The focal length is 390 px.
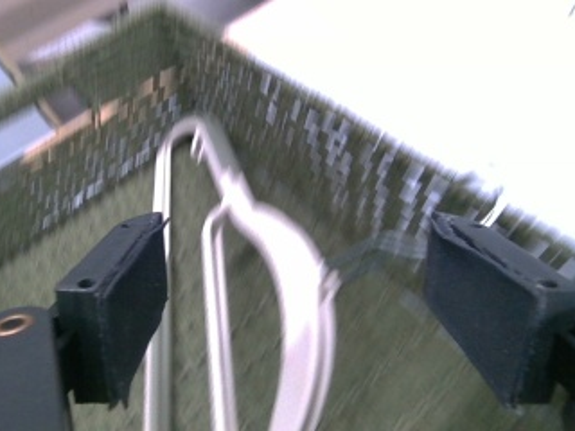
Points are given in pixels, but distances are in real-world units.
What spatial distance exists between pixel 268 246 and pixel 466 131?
0.682 ft

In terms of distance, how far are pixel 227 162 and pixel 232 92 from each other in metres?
0.049

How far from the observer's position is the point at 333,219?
10.67 inches

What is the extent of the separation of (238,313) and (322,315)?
10.2cm

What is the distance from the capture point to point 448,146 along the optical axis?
314 millimetres

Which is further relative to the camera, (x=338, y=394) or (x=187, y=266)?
(x=187, y=266)

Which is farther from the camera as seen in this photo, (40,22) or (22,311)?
(40,22)

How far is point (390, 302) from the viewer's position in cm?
24.8

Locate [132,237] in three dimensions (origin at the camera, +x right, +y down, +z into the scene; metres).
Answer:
(-0.035, 0.005, 0.085)

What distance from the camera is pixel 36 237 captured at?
31.2 cm

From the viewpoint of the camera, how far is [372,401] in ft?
0.716

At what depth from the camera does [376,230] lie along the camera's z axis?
23.3 centimetres

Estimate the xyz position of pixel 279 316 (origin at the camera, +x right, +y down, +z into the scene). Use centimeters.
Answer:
(-0.6, 6.5, 25.0)

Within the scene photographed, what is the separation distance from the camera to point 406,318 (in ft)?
0.792

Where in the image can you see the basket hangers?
(299, 286)

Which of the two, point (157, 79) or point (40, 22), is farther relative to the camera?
point (40, 22)

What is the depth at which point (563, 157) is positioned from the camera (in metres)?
0.293

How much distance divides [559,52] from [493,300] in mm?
375
